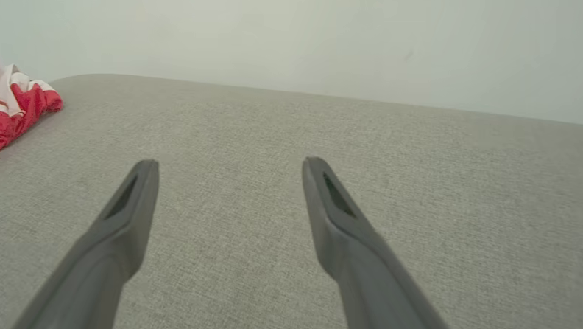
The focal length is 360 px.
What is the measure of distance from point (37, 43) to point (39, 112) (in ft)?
1.944

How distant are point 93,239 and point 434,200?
0.234m

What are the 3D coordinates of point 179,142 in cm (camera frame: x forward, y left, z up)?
(33.9, 10.9, 2.2)

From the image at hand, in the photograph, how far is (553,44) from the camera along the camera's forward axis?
1.643ft

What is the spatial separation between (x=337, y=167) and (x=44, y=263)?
226 millimetres

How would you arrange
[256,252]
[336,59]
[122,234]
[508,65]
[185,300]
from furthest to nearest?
[336,59] → [508,65] → [256,252] → [185,300] → [122,234]

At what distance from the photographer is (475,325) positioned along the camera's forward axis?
19.0cm

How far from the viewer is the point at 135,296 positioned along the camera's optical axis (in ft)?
0.675

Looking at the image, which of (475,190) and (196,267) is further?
(475,190)

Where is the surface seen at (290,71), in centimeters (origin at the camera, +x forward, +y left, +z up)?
(64.3, 0.3, 16.6)

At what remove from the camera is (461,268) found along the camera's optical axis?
21.6 centimetres

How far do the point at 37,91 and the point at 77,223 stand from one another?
25.5 centimetres

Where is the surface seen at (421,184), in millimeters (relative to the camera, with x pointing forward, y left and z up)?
(277, -94, -14)

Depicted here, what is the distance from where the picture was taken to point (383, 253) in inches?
3.16

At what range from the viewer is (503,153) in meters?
0.311

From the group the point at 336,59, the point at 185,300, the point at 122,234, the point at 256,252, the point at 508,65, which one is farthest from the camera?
the point at 336,59

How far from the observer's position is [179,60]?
71.0 cm

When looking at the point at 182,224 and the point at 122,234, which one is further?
the point at 182,224

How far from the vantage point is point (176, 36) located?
68.5 cm

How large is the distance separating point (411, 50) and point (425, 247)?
0.410 m

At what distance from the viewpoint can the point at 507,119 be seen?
0.370m

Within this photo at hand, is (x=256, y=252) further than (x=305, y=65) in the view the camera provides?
No

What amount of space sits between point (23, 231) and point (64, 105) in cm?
25.8
